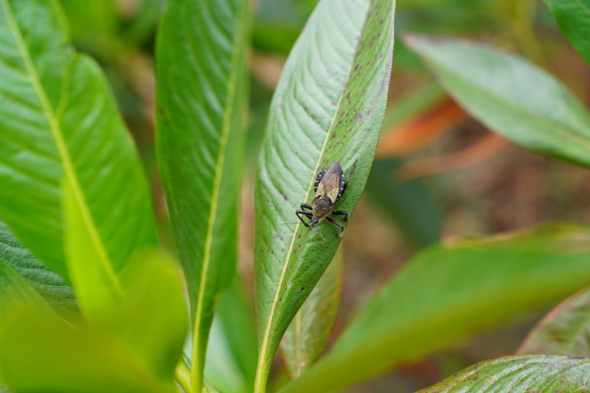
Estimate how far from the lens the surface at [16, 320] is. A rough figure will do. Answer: Roughly 12 centimeters
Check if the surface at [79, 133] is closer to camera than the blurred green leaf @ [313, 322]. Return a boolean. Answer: True
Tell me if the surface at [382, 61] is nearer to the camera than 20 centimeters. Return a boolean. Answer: True
